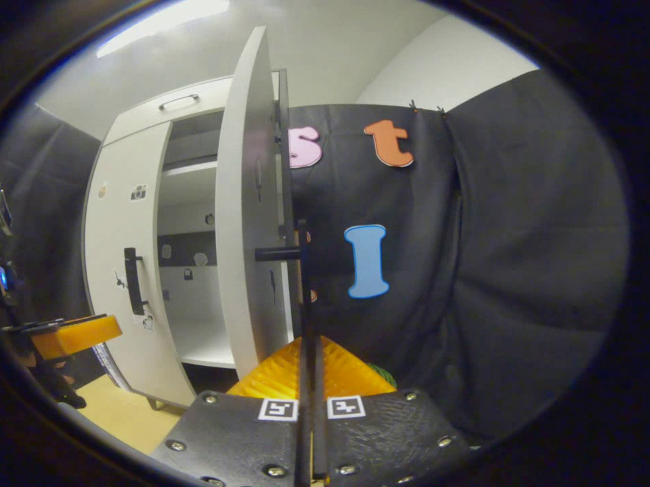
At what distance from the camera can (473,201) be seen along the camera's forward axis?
0.744 meters

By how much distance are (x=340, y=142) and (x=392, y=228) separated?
47.4 centimetres

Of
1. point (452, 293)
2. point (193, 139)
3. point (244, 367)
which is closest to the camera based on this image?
point (244, 367)

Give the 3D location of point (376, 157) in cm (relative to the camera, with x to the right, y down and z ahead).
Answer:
(22.3, -41.2, 84.5)

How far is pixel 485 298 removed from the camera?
0.659m

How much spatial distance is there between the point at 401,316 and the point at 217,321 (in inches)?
28.52

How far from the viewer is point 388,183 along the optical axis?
0.843 m

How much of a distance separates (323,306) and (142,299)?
670 mm

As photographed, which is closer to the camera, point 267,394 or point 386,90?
point 267,394

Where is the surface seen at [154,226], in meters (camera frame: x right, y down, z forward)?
(-0.345, -0.041, 0.341)

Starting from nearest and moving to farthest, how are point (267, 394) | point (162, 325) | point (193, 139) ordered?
point (267, 394)
point (162, 325)
point (193, 139)

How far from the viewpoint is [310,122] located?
2.830ft

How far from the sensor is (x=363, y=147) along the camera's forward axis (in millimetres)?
849

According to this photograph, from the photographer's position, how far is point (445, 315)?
846 millimetres

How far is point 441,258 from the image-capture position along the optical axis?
33.01 inches

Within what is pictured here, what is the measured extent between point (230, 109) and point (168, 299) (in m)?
0.722

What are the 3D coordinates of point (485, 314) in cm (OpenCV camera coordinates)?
(63.8, 30.8, 64.2)

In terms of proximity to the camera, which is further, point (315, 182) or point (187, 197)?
point (315, 182)

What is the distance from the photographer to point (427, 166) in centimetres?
83.3

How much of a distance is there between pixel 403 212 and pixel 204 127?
30.55 inches

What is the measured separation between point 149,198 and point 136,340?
1.272 feet

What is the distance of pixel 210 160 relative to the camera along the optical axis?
58.2 cm

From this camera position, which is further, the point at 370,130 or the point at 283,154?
the point at 370,130
